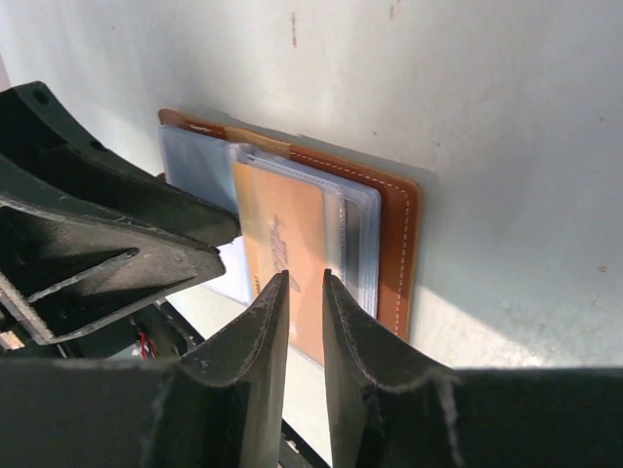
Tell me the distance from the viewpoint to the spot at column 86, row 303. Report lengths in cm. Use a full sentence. Looking through the camera, the spot at column 86, row 303 is about 19 cm away.
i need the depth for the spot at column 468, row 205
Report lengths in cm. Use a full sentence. From the lens, the spot at column 468, row 205 is about 12 cm away.
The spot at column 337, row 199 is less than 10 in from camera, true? Yes.
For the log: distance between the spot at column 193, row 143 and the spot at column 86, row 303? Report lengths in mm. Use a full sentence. Going straight from the spot at column 193, row 143 to the spot at column 86, row 303 covers 88 mm.
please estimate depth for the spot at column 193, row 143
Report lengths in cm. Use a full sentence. The spot at column 193, row 143 has a depth from the camera of 20 cm.
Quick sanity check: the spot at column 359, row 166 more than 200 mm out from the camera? No.
